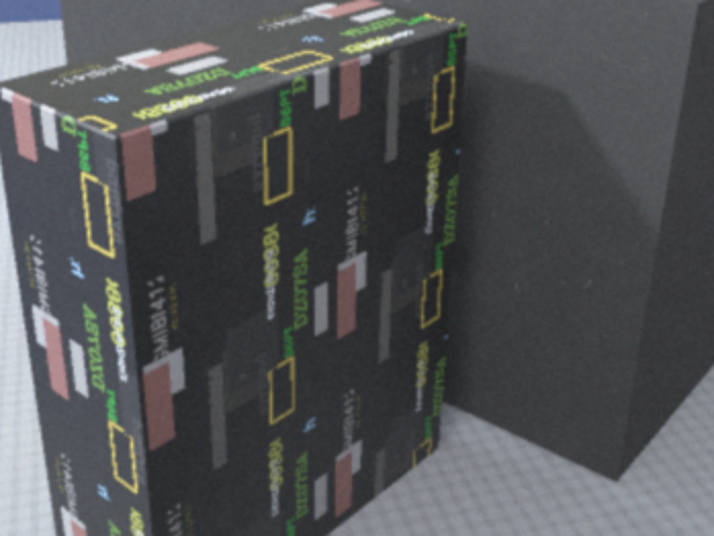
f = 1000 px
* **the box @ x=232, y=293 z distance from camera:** 13 in.
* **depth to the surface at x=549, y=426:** 19 in.
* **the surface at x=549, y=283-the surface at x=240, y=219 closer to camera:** The surface at x=240, y=219.
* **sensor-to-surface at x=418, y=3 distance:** 17 in.
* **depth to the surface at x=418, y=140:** 15 in.
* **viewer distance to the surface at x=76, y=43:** 23 in.
